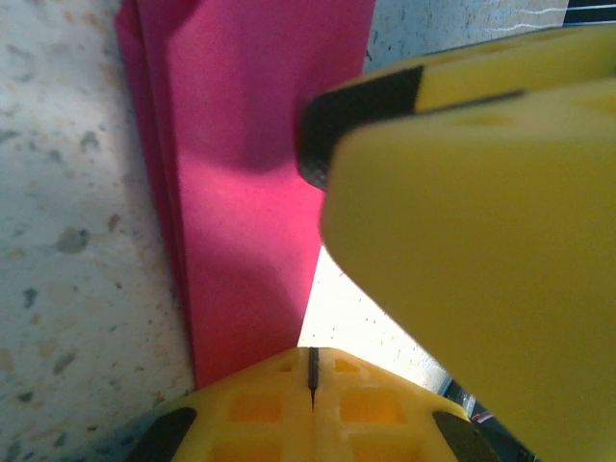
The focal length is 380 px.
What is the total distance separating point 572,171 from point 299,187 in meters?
0.052

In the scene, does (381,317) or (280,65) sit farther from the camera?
(381,317)

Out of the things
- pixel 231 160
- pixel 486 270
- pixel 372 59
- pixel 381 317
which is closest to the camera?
pixel 486 270

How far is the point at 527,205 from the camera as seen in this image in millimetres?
30

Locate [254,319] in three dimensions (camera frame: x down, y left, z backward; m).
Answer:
(0.017, 0.011, -0.074)

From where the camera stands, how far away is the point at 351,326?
0.125m

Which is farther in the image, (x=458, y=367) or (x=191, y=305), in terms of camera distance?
(x=191, y=305)

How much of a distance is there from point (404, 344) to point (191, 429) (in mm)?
149

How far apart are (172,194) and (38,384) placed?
29mm

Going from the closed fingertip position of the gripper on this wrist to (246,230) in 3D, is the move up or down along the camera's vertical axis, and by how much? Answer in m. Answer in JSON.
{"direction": "up", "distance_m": 0.034}

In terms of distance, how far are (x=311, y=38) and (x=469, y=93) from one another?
0.028 metres

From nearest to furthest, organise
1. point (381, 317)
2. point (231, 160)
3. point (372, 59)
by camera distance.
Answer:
point (231, 160)
point (372, 59)
point (381, 317)

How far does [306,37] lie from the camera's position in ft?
0.210

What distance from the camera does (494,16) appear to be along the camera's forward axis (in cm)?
18.1

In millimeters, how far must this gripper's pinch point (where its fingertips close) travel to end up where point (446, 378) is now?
293

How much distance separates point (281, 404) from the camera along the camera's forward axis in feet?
0.214

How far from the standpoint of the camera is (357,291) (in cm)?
12.2

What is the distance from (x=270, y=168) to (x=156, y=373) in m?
0.039

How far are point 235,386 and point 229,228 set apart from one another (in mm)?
30

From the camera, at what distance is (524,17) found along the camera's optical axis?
240 mm

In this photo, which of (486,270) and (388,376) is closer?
(486,270)

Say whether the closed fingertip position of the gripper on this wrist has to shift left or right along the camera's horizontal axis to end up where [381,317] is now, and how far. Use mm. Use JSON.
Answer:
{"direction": "right", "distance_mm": 28}

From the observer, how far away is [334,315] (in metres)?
0.112

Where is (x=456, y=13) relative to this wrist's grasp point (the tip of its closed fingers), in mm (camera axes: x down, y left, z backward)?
(-114, -54, -44)

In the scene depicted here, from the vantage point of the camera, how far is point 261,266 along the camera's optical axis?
0.071 metres

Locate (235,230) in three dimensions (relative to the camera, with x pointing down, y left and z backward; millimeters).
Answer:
(0, 12, -64)

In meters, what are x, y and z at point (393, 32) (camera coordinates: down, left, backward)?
(-0.053, -0.023, -0.100)
